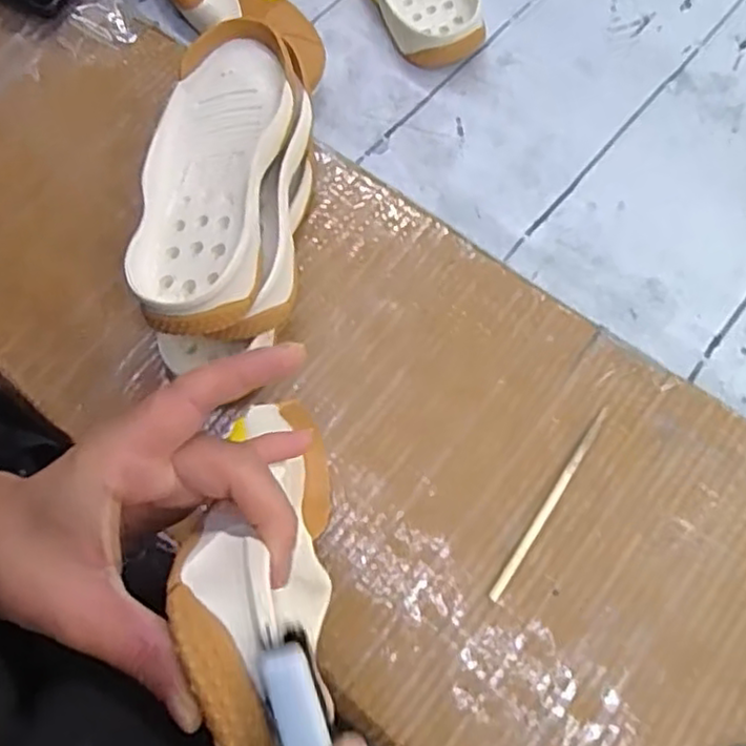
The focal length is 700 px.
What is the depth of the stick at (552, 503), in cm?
40.0
